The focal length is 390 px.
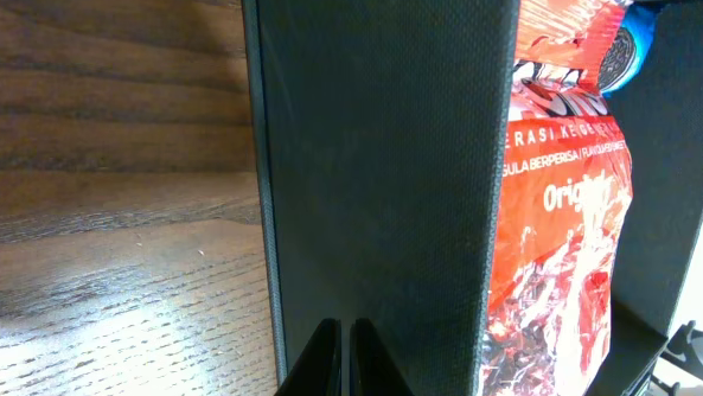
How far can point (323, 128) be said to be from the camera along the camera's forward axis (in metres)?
0.092

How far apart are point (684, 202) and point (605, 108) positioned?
0.352 feet

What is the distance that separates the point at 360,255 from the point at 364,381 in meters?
0.032

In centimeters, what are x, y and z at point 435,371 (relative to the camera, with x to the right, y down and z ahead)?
(1.7, 3.6, 7.9)

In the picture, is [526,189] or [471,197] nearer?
[471,197]

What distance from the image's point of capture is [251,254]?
0.411 ft

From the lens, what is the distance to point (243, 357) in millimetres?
133

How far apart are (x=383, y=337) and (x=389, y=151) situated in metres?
0.044

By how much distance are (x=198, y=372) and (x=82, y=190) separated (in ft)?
0.225

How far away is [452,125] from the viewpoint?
6.4 cm

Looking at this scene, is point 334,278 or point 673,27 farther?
point 673,27

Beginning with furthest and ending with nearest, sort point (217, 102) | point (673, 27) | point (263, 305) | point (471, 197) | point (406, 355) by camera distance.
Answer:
point (673, 27) > point (263, 305) > point (217, 102) > point (406, 355) > point (471, 197)

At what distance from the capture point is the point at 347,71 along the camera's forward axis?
0.081 metres

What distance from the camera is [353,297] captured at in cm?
9.7

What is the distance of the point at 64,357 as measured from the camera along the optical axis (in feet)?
0.319

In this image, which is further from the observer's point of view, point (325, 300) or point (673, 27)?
point (673, 27)

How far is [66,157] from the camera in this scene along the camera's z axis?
0.088 m

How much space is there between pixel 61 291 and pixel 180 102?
0.056 m

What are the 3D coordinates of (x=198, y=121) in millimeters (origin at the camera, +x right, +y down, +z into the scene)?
(-42, -21, 105)

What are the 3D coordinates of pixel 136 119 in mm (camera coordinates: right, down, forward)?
(-54, -20, 95)

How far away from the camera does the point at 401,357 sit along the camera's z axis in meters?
0.087

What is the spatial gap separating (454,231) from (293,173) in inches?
2.12

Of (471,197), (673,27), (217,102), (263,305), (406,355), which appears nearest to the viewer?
(471,197)
